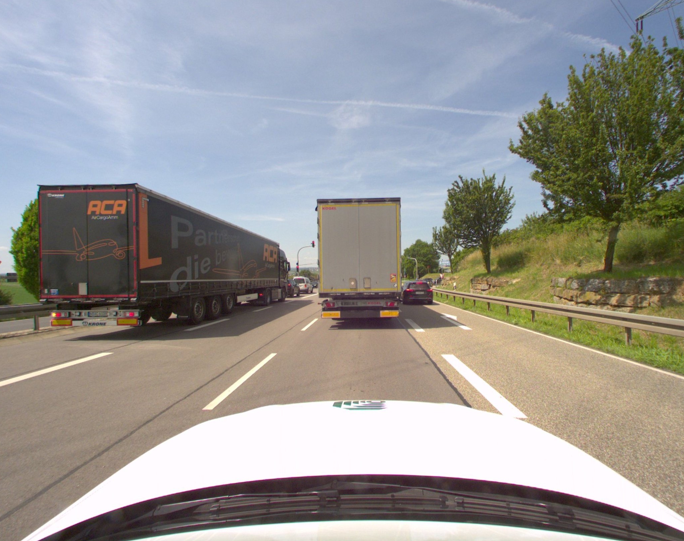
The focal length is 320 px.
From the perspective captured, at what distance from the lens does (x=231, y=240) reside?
46.6ft

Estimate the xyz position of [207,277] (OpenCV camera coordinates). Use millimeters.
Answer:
(-4935, 264, 12161)

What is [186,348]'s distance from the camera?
754 cm

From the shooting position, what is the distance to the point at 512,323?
10804 mm

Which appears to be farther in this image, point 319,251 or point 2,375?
point 319,251

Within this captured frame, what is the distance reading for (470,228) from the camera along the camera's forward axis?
71.8 feet

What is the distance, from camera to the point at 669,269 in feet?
31.0

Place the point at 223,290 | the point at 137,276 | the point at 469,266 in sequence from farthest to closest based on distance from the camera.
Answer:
the point at 469,266
the point at 223,290
the point at 137,276

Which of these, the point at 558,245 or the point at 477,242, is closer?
the point at 558,245

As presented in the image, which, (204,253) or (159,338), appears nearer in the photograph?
(159,338)

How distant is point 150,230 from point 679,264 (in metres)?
15.6

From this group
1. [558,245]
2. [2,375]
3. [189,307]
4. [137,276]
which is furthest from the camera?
[558,245]

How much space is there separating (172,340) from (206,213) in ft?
16.9

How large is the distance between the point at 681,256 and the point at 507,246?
16.2 meters

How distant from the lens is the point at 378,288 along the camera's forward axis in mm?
9719

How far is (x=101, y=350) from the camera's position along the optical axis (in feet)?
25.6

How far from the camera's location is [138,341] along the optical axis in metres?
8.40

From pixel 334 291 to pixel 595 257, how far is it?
12981 millimetres

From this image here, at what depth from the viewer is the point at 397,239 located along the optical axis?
9730 millimetres

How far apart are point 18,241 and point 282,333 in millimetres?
29365

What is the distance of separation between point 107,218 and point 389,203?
7.56 meters

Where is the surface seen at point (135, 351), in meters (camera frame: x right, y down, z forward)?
(-4.51, 1.76, 7.24)

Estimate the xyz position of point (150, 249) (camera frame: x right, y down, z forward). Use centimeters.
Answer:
(-499, -54, 867)
